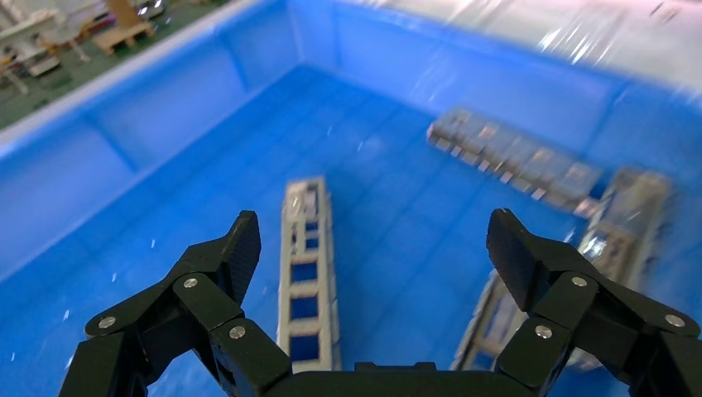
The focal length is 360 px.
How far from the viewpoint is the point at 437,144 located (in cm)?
28.1

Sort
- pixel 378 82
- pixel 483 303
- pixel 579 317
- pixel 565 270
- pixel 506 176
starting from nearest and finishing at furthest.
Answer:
pixel 579 317 → pixel 565 270 → pixel 483 303 → pixel 506 176 → pixel 378 82

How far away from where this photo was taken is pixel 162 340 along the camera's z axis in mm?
99

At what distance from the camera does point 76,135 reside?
244 mm

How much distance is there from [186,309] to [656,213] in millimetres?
245

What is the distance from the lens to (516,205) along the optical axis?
0.241 m

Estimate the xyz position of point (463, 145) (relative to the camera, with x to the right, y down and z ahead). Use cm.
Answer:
(8.3, -4.2, 26.7)

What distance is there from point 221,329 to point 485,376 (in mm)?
59

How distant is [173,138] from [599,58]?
15.60 inches

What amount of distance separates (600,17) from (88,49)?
3.031m

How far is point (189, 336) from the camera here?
0.105 meters

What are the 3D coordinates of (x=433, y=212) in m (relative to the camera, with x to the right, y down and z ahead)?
(0.055, 0.007, 0.245)

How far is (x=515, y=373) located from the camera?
2.83 inches

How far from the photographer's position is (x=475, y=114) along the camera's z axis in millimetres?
281

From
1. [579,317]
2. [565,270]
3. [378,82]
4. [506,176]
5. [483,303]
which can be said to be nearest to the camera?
[579,317]

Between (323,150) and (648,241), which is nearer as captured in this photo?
(648,241)

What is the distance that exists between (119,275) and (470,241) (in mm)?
233

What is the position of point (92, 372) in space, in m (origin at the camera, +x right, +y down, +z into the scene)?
(-0.055, 0.036, 0.076)

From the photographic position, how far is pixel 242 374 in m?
0.074

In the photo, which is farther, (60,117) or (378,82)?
(378,82)

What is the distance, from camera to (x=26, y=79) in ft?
7.458

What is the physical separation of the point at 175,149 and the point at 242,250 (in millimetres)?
211

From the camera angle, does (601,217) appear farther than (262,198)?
No
